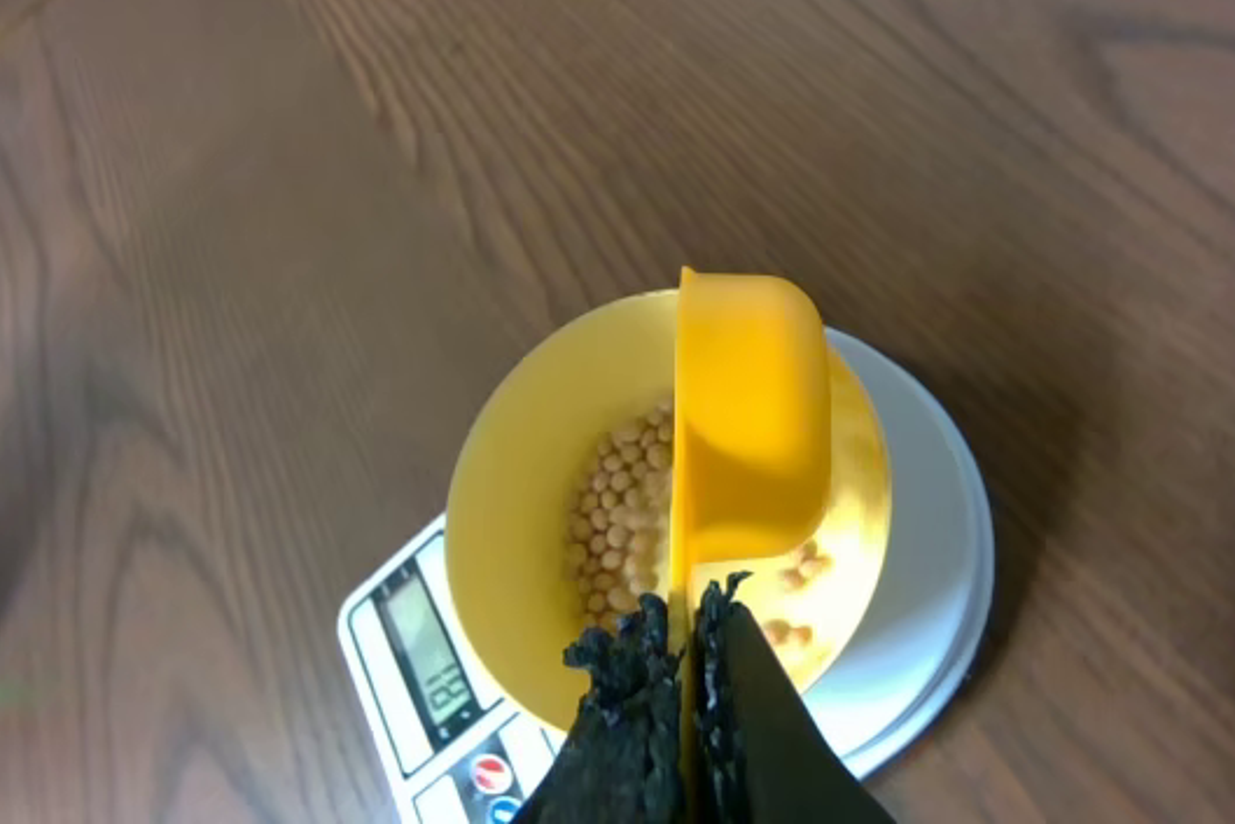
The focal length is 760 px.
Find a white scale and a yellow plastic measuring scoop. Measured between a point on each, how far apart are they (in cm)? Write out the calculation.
White scale: pixel (468, 752), depth ~ 24.9 cm
Yellow plastic measuring scoop: pixel (752, 451), depth ~ 14.0 cm
Offset across the image ~ 13.5 cm
Depth offset = 24.9 - 14.0 = 10.9 cm
Total distance = sqrt(offset across the image**2 + depth offset**2) = sqrt(13.5**2 + 10.9**2) = 17.4 cm
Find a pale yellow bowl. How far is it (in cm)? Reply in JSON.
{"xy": [591, 379], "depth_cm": 23.5}
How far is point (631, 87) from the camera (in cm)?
37.7
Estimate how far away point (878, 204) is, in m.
0.30
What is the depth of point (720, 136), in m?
0.34
